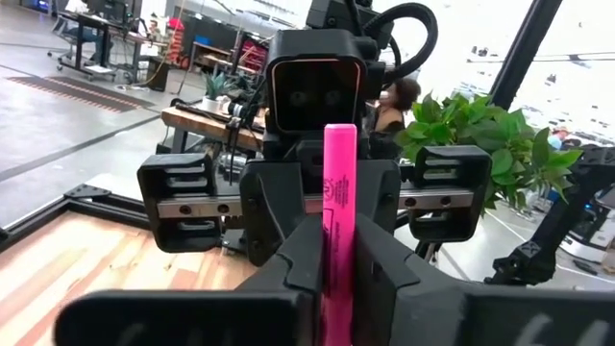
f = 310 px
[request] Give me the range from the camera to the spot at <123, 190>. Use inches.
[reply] 28.2 in
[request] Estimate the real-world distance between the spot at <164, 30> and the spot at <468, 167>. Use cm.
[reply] 594.7 cm
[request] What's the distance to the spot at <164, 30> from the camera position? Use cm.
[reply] 504.8 cm
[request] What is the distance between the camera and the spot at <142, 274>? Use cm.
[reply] 51.9 cm
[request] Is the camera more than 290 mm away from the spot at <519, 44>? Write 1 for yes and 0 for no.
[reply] 1
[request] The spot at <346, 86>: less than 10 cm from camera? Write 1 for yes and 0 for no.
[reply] 0
